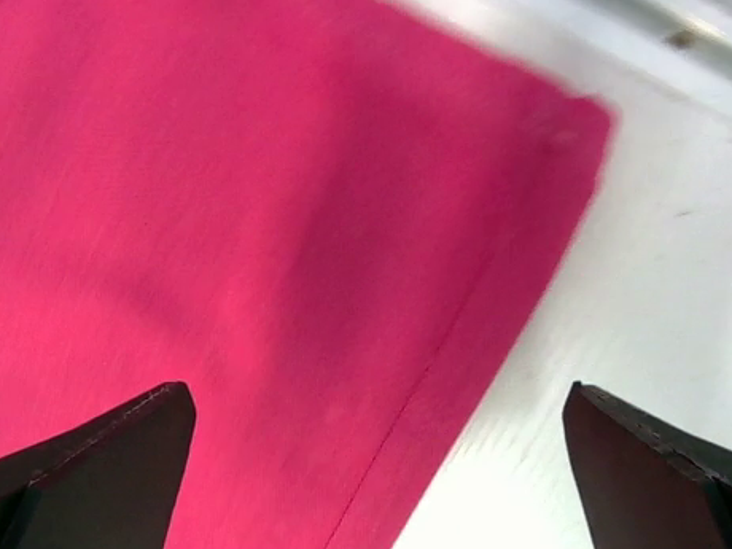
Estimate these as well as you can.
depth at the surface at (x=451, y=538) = 8 inches
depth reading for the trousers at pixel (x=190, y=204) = 8 inches
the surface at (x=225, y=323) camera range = 8 inches
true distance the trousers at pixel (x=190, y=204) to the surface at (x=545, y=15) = 5 inches
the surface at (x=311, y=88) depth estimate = 8 inches
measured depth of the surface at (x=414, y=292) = 8 inches
